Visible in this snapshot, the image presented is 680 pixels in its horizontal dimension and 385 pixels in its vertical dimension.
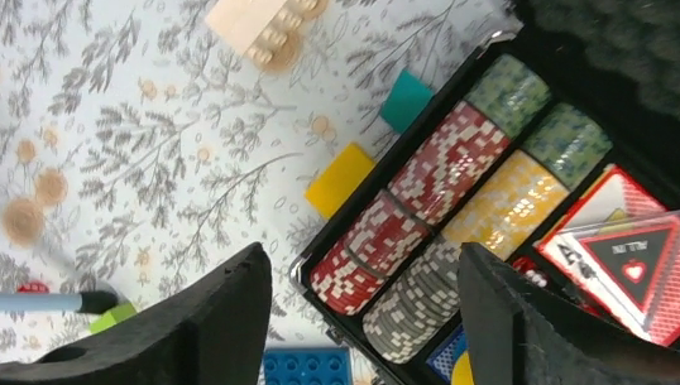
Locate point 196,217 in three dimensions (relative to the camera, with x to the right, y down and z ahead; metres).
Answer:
(-0.107, 0.019, 0.417)

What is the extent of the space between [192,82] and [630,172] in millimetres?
303

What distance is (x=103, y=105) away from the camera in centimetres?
43.5

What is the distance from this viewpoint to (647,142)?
0.937 ft

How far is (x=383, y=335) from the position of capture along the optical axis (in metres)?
0.33

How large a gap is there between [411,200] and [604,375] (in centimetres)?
25.8

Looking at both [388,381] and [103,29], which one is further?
[103,29]

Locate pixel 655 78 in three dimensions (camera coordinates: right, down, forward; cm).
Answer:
(15.7, -5.7, 26.3)

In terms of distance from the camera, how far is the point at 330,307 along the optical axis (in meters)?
0.34

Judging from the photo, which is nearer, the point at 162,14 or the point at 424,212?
the point at 424,212

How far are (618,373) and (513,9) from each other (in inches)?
10.61

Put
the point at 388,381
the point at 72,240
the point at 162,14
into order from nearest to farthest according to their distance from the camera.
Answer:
the point at 388,381, the point at 162,14, the point at 72,240

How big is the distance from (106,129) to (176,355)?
396mm

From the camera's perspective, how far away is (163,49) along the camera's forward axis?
41.7 cm

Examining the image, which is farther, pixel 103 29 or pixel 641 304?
pixel 103 29

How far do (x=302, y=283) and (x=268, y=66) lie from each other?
0.16 m

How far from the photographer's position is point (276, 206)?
0.40m

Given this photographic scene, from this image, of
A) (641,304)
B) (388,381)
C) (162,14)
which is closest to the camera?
(641,304)

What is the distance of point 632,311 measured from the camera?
29.6cm

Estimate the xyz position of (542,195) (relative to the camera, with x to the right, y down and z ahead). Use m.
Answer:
(0.113, 0.001, 0.298)

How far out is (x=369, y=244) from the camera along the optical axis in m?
0.33

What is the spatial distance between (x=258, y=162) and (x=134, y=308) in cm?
15.7

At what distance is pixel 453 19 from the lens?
35.3cm
